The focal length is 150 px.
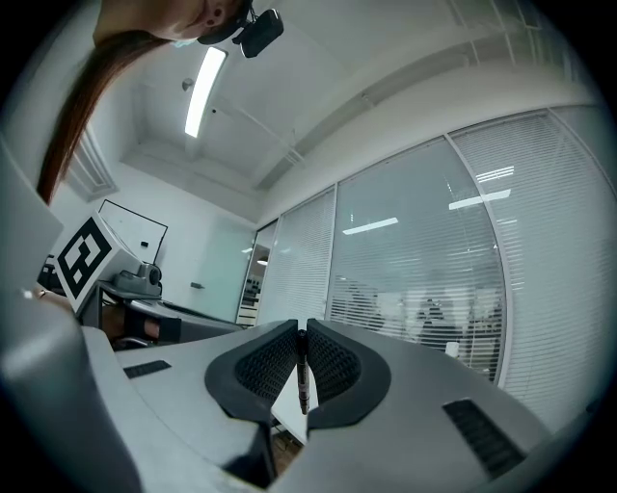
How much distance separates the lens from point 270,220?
2.337 m

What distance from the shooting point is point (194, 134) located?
130.2 cm

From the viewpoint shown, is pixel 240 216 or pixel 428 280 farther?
pixel 240 216

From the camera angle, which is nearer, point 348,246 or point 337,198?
point 348,246

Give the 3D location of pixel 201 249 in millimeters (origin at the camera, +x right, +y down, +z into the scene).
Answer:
(-1739, 88, 2024)

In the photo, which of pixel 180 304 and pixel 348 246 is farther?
pixel 180 304

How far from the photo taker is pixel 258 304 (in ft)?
5.562

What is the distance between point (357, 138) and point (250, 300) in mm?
2896

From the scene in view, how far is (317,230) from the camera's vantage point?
1.409 meters

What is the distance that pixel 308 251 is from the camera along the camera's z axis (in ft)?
4.590

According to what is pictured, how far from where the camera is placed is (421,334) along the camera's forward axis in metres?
0.540

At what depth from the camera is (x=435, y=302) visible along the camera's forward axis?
55.3cm

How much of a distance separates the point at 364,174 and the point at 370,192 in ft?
0.767

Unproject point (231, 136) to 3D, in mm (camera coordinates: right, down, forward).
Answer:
(-1285, -1797, 1919)

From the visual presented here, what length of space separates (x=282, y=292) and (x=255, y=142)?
2.362m

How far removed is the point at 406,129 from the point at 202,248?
3.032 meters

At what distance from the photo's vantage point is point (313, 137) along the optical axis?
79.60 inches
